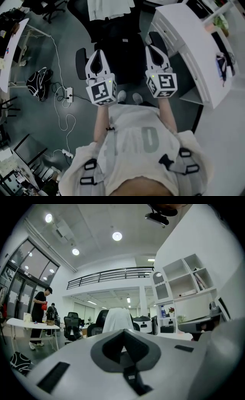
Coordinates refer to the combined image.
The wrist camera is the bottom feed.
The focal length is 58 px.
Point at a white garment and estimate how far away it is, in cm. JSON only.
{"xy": [118, 319], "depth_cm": 49.8}
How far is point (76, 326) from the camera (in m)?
1.390
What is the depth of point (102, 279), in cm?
306.1
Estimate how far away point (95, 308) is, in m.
6.062
